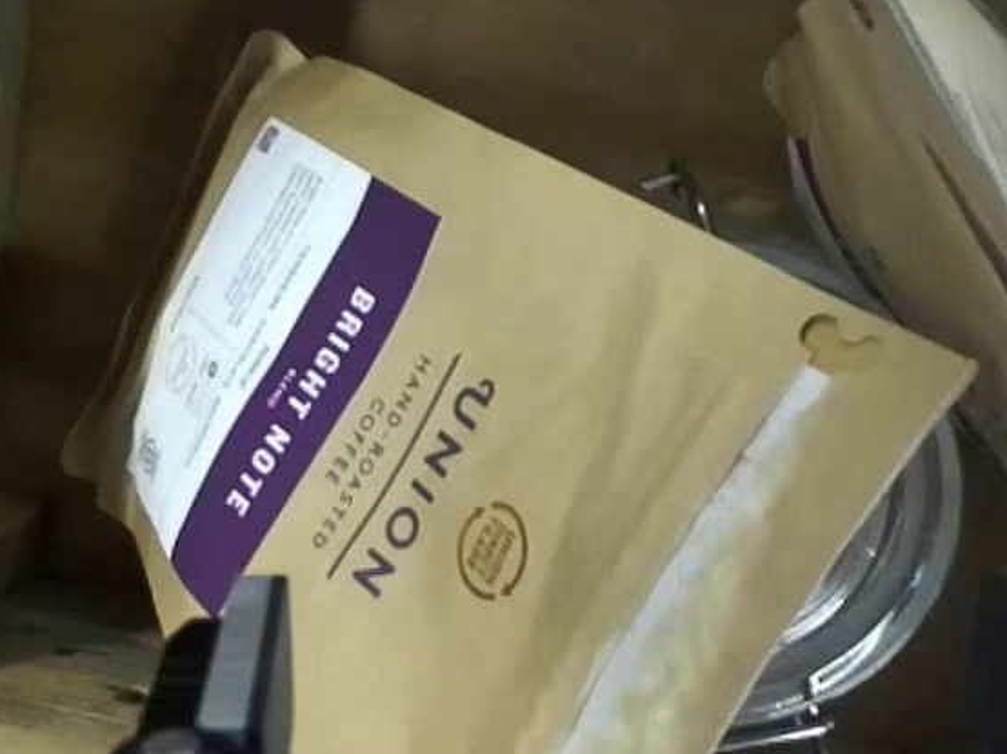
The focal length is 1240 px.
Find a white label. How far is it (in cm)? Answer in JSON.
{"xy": [297, 188], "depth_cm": 27.2}
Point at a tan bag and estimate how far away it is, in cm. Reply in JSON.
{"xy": [475, 406], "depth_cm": 22.9}
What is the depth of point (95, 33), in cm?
33.5
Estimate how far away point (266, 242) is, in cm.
27.4
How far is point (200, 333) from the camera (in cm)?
28.3
